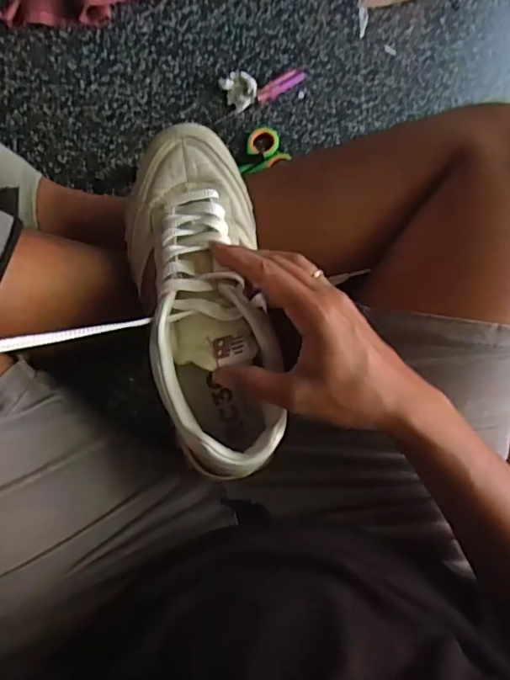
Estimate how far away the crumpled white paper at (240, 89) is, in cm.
58.0
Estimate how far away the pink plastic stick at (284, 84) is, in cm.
58.9
